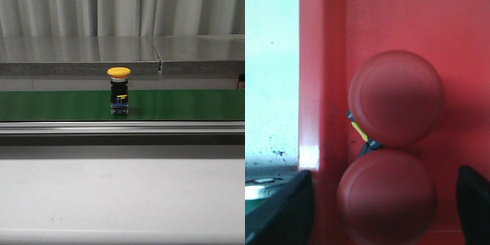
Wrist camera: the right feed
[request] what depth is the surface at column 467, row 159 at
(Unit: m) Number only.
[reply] 0.182
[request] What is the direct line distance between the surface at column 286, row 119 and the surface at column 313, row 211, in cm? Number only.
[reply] 8.6
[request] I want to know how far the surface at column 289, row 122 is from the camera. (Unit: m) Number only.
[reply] 0.185
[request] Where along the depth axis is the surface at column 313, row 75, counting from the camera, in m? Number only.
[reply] 0.154
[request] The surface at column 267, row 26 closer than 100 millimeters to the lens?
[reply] Nope
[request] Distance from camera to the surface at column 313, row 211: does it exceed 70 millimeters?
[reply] Yep
